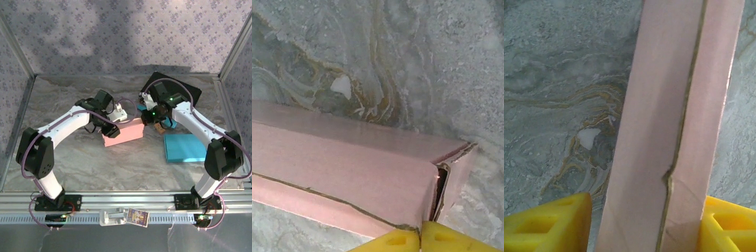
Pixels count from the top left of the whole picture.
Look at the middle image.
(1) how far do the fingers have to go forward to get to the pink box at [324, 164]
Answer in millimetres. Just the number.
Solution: 26
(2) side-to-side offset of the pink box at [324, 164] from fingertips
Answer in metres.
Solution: left: 0.036
